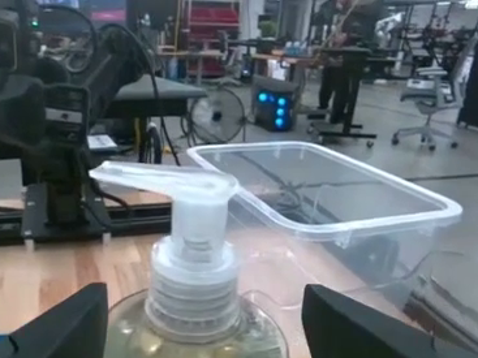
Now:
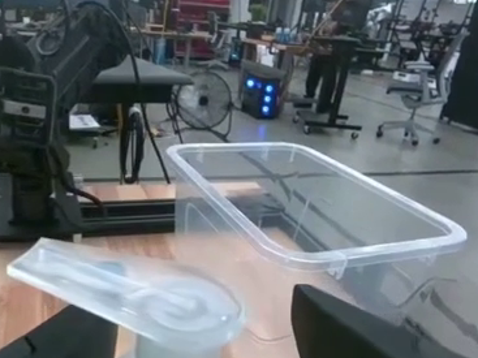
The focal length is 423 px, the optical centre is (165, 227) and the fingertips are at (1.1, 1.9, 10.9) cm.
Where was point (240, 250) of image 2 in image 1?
[259, 247]
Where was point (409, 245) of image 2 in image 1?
[408, 218]
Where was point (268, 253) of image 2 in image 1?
[281, 227]
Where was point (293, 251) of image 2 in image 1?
[303, 225]
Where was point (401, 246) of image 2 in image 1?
[401, 219]
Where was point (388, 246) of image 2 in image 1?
[389, 219]
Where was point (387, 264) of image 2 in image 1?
[389, 236]
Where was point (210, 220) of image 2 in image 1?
[233, 214]
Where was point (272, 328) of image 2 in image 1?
[289, 298]
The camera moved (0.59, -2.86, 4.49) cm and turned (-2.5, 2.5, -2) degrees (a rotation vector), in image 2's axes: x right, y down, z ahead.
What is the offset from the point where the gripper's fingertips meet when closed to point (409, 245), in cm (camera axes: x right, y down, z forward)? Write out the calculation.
Match in image 1: (408, 218)
Lens distortion: small
Corrected for the turn = (408, 218) rotated by (2.5, -2.5, 2) degrees = (385, 208)
Disparity in y = 208 − 245 = -37 px
Pixels from centre = 208 − 227 = -19 px
Depth = (focal length × move down − pixels from centre × move ahead) ÷ disparity = (423 × (-2.86) − (-19) × 4.49) ÷ (-37) = (-1209.78 − (-85.31)) ÷ (-37) = -1124.47 ÷ (-37) = 30.4 cm
Right of the camera ≈ 17.8 cm
Down from the camera ≈ 1.3 cm
From the fingertips = (right, down, depth) − fingertips = (17.8, 1.3, 30.4) − (1.1, 1.9, 10.9) = (16.7, -0.6, 19.5) cm
Is that point where the fingertips would close? no
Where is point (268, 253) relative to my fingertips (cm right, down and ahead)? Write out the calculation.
Match in image 1: (281, 227)
Lens distortion: small
Corrected for the turn = (281, 227) rotated by (2.5, -2.5, 2) degrees = (262, 212)
Disparity in y = 212 − 253 = -41 px
Pixels from centre = 212 − 227 = -15 px
Depth = (focal length × move down − pixels from centre × move ahead) ÷ disparity = (423 × (-2.86) − (-15) × 4.49) ÷ (-41) = (-1209.78 − (-67.35)) ÷ (-41) = -1142.43 ÷ (-41) = 27.9 cm
Right of the camera = (x − centre x) × depth ÷ focal length = (268 − 165) × 27.9 ÷ 423 = 6.8 cm
Down from the camera = (y − centre y) × depth ÷ focal length = (253 − 227) × 27.9 ÷ 423 = 1.7 cm
From the fingertips = (right, down, depth) − fingertips = (6.8, 1.7, 27.9) − (1.1, 1.9, 10.9) = (5.7, -0.2, 17.0) cm
Is that point where the fingertips would close? no
